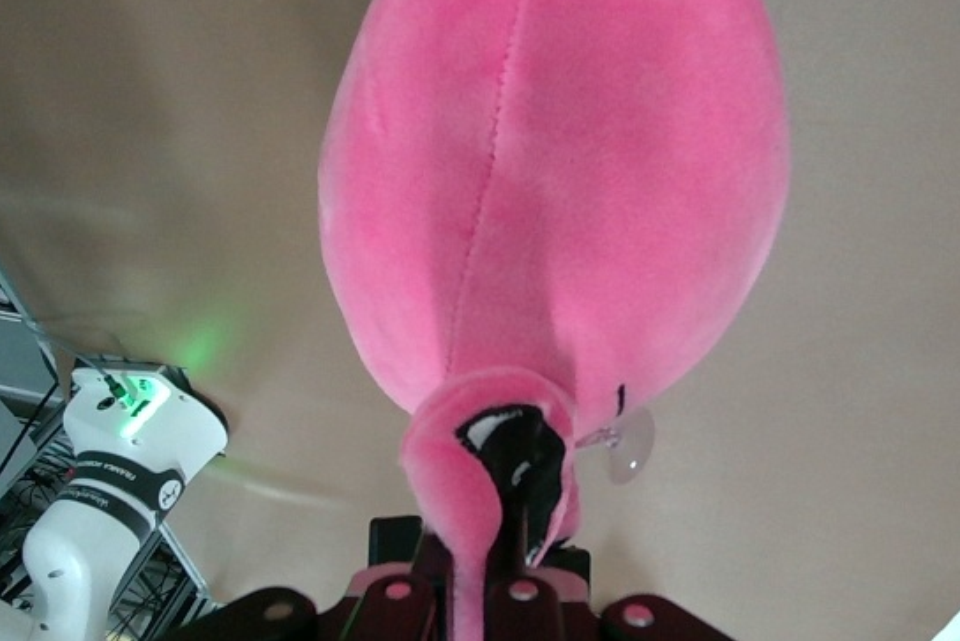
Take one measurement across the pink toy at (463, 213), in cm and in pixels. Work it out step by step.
Real span ≈ 12.1 cm
Edge pixels: (330, 118), (685, 372)
Span in the image = √((685 − 330)² + (372 − 118)²) = 437 px
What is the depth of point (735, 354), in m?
0.617
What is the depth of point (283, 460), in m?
0.965
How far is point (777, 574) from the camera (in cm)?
84.6
